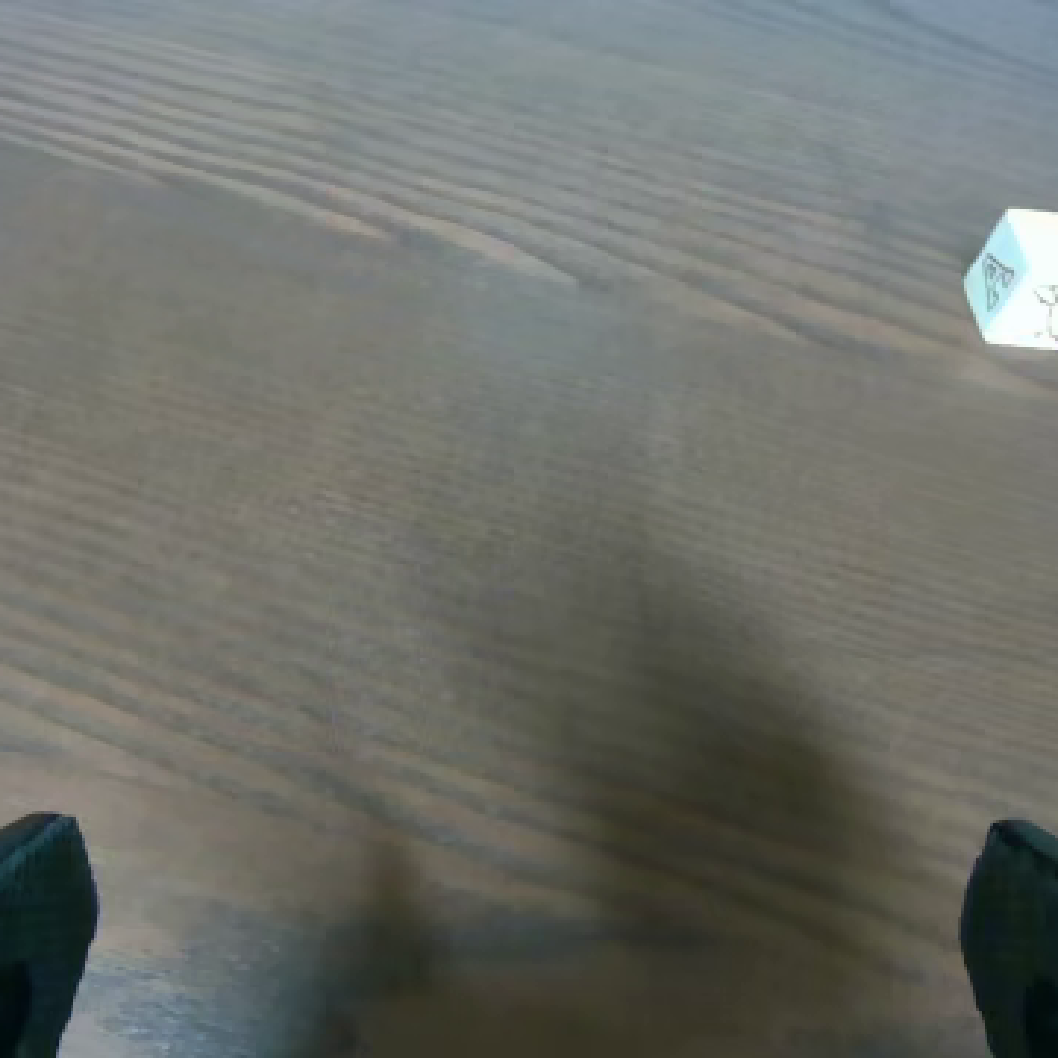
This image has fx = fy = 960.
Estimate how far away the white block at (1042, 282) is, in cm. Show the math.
True size: about 4.0 cm
Opposite edges: (1035, 345), (1050, 213)
Size in pixels = sqrt((1050 - 1035)^2 + (345 - 213)^2) = 133 px
Depth = focal length * true size / size in pixels = 960 * 4.0 / 133 = 28.9 cm
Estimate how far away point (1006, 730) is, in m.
0.227
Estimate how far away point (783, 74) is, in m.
0.385
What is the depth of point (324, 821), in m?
0.197
